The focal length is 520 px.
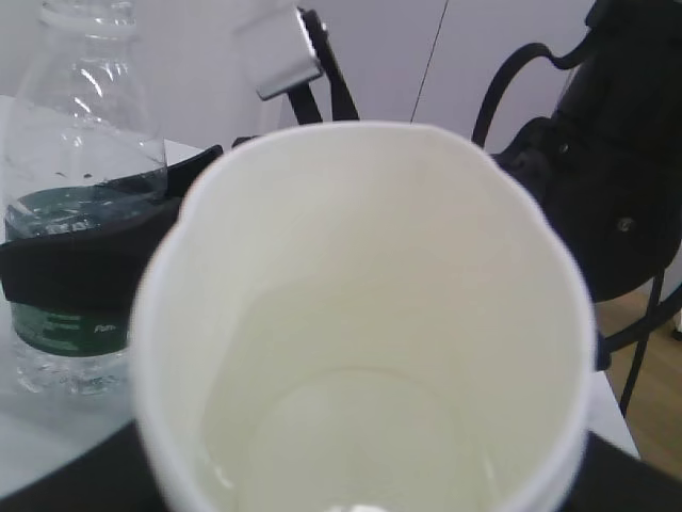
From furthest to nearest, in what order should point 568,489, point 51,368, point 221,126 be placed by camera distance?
point 221,126 → point 51,368 → point 568,489

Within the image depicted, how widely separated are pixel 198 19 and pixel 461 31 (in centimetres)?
77.7

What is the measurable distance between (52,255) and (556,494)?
0.180 meters

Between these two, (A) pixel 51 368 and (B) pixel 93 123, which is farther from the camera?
(A) pixel 51 368

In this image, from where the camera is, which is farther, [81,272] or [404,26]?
[404,26]

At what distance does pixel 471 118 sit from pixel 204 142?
801 millimetres

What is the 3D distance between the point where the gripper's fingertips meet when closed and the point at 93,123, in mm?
135

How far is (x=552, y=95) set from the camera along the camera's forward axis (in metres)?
1.524

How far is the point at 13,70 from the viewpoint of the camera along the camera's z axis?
0.562m

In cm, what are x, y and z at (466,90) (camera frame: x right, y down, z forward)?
(35.7, -42.4, 150.4)

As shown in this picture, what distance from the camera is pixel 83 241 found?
18.5 centimetres

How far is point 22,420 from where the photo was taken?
22.9cm

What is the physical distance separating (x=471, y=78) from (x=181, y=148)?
3.771 ft

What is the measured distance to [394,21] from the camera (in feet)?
4.654

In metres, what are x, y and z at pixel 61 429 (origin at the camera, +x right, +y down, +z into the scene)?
(-0.122, 0.083, 0.230)

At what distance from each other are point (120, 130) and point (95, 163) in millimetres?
15

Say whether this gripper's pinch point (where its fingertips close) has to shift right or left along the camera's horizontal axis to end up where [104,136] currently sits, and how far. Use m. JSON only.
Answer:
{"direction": "left", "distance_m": 0.088}

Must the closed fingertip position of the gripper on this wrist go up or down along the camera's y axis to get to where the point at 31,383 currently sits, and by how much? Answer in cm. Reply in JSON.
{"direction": "down", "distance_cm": 3.5}

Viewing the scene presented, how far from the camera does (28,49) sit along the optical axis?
0.572 meters

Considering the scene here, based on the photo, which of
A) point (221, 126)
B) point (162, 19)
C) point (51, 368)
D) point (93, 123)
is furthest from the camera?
point (221, 126)

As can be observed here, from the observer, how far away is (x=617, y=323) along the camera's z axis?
6.064ft

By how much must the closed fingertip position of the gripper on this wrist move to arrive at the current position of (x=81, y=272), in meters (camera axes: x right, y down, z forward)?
(-0.097, -0.019, 0.072)

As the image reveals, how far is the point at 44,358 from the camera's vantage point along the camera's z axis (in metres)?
0.225

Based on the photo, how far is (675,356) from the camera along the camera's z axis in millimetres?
1812

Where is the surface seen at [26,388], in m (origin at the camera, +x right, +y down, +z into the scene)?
(-0.145, 0.069, 0.244)

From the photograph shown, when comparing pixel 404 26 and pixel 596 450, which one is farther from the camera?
pixel 404 26

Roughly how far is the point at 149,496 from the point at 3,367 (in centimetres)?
23.3
